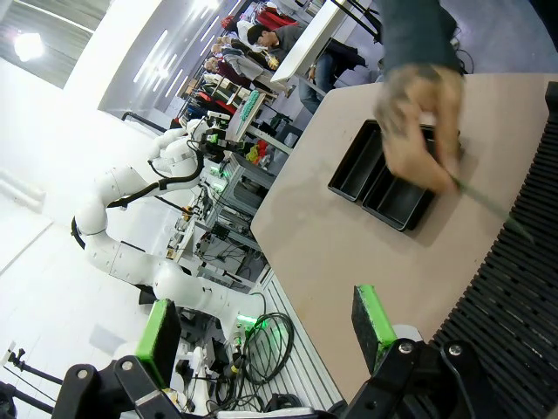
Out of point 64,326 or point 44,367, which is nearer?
point 44,367

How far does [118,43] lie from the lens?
11.408 ft

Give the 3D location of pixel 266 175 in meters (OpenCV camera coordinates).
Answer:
(-0.140, -0.392, 2.966)

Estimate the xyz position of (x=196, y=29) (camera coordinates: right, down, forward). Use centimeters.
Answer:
(-193.9, -428.8, 615.9)

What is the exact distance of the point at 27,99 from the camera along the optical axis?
3.26 metres

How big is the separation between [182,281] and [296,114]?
4270 millimetres

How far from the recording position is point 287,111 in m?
5.28

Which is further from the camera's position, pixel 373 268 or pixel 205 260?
pixel 205 260

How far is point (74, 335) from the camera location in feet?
8.42

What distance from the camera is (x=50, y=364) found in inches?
80.86

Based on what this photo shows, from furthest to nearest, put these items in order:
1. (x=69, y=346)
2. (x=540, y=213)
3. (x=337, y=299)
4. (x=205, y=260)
(x=205, y=260)
(x=69, y=346)
(x=337, y=299)
(x=540, y=213)

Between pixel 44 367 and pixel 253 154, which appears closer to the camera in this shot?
pixel 44 367

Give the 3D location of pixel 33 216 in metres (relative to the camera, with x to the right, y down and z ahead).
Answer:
(-3.684, 0.009, 3.656)

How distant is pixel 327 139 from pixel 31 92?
4663mm

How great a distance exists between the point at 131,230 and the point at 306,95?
2.08 meters

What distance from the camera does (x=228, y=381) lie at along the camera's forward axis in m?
1.03

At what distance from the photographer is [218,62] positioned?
5616 millimetres

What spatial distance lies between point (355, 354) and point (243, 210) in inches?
96.25

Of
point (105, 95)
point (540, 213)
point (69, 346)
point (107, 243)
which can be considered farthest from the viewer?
point (105, 95)

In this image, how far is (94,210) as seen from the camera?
0.84 metres

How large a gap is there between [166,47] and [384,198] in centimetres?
615.1

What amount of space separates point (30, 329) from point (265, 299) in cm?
272.8

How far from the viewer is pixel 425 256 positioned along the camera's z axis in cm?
42.5
